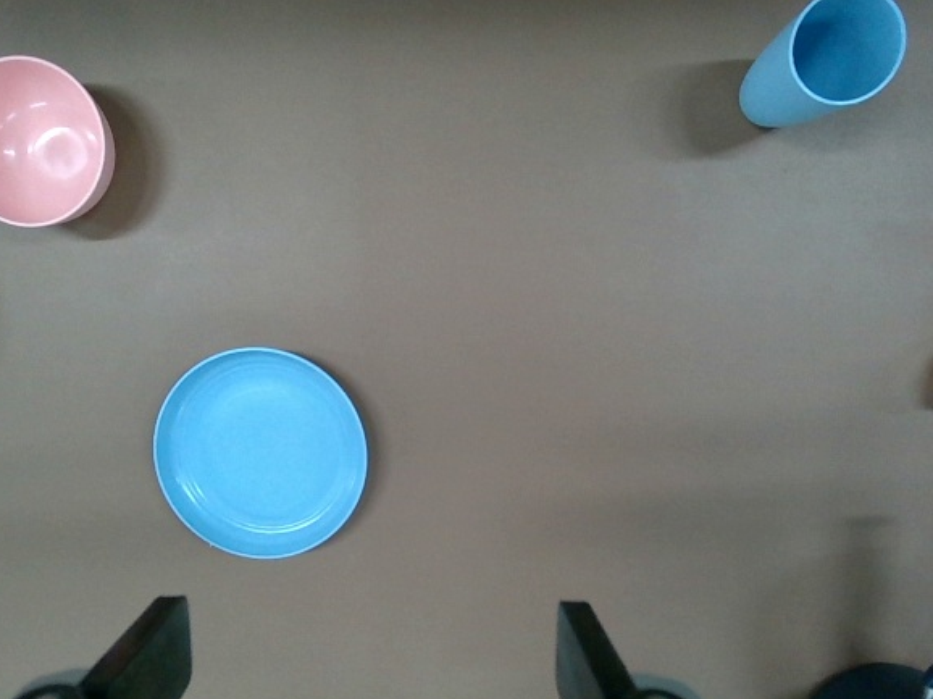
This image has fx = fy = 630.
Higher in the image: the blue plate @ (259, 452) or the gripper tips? the blue plate @ (259, 452)
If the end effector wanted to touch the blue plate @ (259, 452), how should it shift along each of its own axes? 138 mm left, 50 mm down and 424 mm forward
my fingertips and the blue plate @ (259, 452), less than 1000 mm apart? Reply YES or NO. YES
